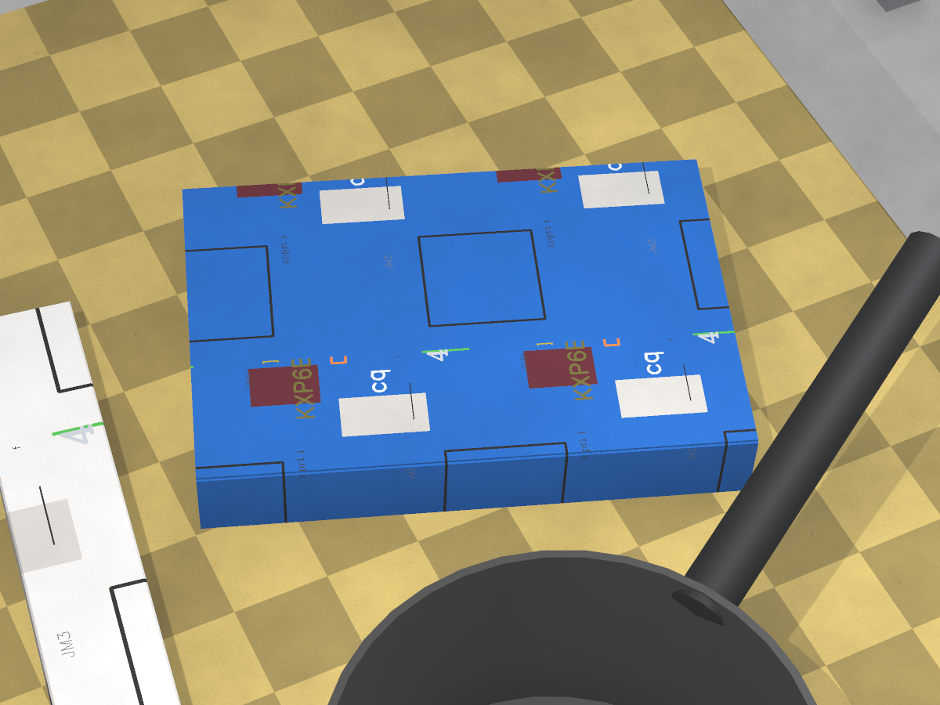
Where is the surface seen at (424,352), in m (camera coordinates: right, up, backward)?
(-0.018, 0.000, -0.993)

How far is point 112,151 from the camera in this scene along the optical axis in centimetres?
110.0

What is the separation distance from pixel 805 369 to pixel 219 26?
0.323 metres

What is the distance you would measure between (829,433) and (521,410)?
143 millimetres

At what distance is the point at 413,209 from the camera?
1040 millimetres

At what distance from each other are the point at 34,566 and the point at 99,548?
0.025 meters

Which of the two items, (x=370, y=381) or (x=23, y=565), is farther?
(x=370, y=381)

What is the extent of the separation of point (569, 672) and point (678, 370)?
0.142 m

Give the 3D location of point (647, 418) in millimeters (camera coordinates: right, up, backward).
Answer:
(70, -26, -976)

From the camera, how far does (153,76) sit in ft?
3.705

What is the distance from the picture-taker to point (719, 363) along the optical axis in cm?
99.5

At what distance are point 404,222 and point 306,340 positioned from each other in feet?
0.245

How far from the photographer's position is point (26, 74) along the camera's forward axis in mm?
1127

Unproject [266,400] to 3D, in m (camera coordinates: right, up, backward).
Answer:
(-0.080, -0.019, -0.976)

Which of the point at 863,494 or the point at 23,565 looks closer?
the point at 23,565

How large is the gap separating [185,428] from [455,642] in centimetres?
18.1

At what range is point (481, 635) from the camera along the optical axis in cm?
88.8

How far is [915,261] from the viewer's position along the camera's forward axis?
2.994 ft

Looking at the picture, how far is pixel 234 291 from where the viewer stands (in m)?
1.010

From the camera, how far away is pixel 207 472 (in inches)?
37.54
